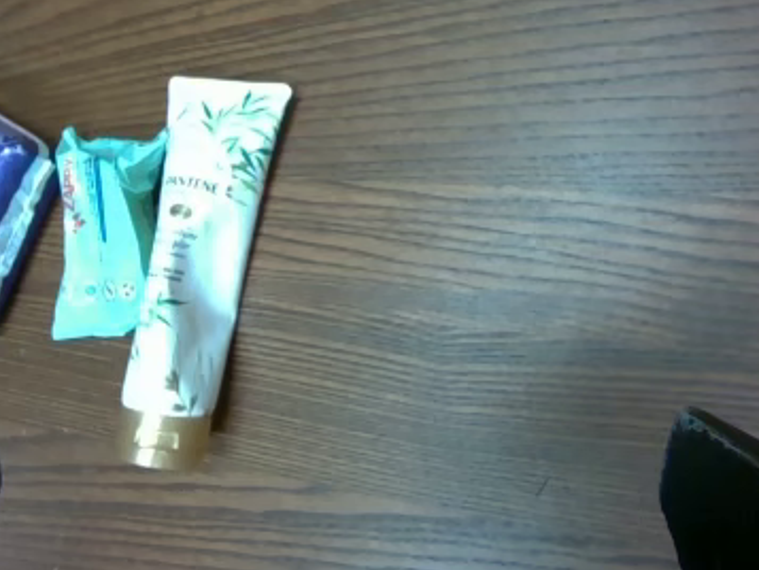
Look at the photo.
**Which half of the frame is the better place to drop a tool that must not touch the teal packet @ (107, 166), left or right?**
Right.

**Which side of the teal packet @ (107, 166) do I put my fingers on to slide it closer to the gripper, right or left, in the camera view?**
Left.

